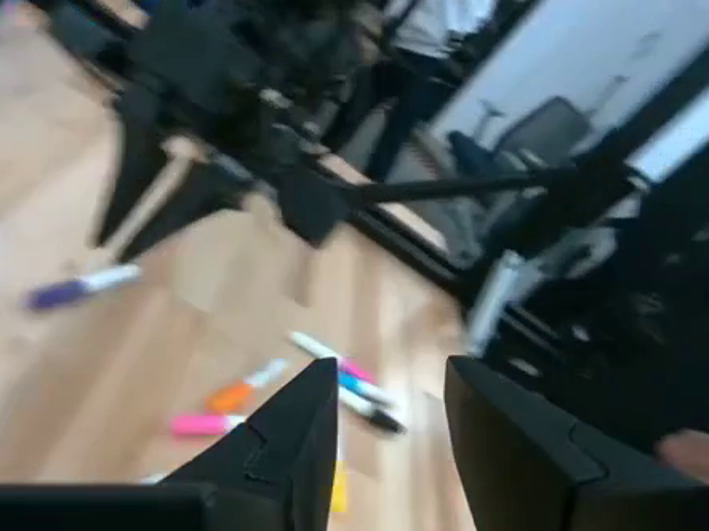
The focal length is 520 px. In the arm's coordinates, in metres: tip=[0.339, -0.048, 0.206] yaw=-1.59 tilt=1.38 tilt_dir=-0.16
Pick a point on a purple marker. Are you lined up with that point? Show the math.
Purple marker: at (82, 288)
Spot straight below the gripper: below the picture
Offset right in the picture ≈ -0.090 m
Offset up in the picture ≈ 0.204 m
Picture right, in the arm's axes = (cos(yaw), sin(yaw)) = (cos(-1.59), sin(-1.59)) = (-0.019, -1.000)
Picture up, in the arm's axes = (-sin(yaw), cos(yaw)) = (1.000, -0.019)
Move = offset right * picture right + offset up * picture up = -0.090 * (-0.019, -1.000) + 0.204 * (1.000, -0.019) = (0.206, 0.086) m
Target = tip + move = (0.339, -0.048) + (0.206, 0.086) = (0.545, 0.038) m
Distance to move = sqrt(0.206^2 + 0.086^2) = 0.223 m
Lined up (within 0.02 m)? 0.223 >= 0.02, so no
